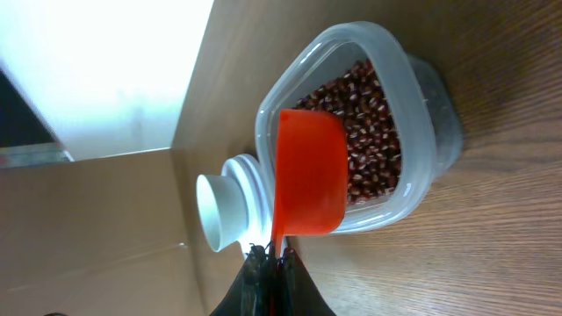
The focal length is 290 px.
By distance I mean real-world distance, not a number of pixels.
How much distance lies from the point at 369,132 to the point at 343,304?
217 millimetres

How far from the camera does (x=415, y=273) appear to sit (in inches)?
8.84

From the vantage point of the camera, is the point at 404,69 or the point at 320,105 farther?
the point at 320,105

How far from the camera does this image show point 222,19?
1.660 feet

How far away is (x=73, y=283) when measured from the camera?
0.979m

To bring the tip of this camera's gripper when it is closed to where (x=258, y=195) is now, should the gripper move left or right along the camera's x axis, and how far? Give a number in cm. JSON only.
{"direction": "left", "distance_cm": 2.8}

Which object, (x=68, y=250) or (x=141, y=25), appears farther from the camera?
(x=68, y=250)

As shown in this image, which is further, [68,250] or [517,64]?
[68,250]

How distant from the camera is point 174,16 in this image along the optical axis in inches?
21.41

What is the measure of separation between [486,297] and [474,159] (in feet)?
0.292

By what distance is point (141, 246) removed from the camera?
3.581ft

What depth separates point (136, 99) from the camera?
797 millimetres

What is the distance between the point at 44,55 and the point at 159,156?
68.3 centimetres

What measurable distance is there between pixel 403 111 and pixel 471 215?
102 mm

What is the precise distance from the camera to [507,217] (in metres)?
0.164

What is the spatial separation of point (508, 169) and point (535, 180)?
13mm

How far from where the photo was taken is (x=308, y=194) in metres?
0.108

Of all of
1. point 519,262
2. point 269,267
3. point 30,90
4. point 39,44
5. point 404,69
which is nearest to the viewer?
point 269,267

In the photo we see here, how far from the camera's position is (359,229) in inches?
6.63

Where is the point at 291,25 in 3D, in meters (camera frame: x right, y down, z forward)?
(0.015, -0.150, 0.323)

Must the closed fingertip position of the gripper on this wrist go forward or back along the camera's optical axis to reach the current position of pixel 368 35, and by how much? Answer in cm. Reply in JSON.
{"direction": "forward", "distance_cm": 4.6}

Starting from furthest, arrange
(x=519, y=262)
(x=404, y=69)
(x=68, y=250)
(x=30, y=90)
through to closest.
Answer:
(x=68, y=250)
(x=30, y=90)
(x=519, y=262)
(x=404, y=69)

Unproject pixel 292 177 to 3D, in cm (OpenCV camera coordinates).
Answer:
(0.5, 0.8, 10.8)

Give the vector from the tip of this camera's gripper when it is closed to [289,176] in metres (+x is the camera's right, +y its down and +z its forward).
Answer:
(0.004, -0.028, 0.013)

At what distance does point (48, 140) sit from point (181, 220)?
0.591 metres

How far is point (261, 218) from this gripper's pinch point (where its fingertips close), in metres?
0.312

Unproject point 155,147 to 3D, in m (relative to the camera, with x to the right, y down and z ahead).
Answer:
(-0.515, -0.040, 1.193)
